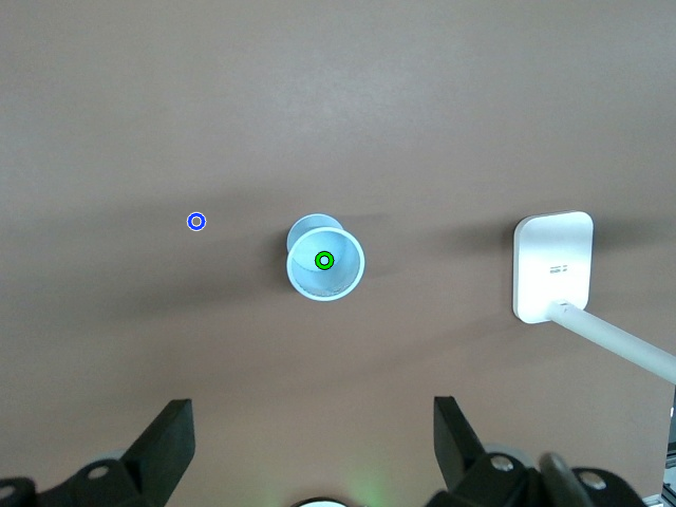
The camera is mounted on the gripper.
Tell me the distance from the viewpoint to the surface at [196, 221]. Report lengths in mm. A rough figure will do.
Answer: 531 millimeters
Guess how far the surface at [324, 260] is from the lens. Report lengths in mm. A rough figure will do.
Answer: 561 millimeters
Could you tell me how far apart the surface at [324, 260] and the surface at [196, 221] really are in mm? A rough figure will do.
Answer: 176 millimeters
